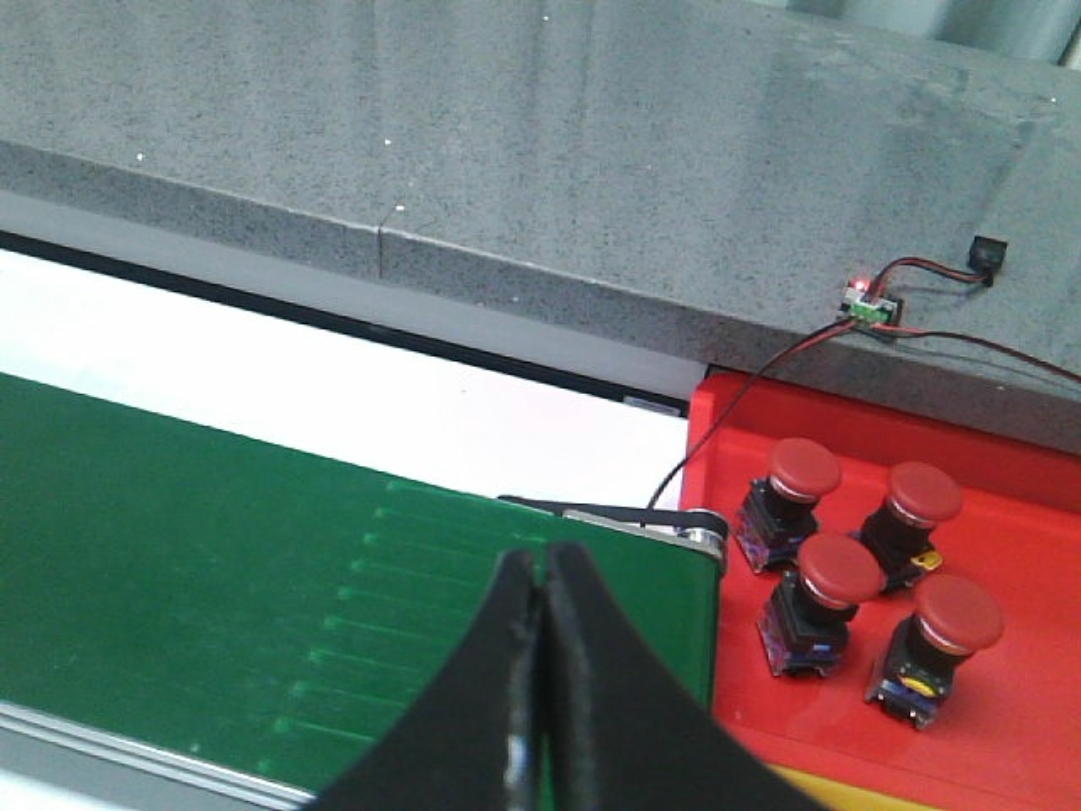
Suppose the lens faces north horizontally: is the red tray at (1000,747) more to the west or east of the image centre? east
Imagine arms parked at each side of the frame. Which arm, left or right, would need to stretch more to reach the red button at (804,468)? left
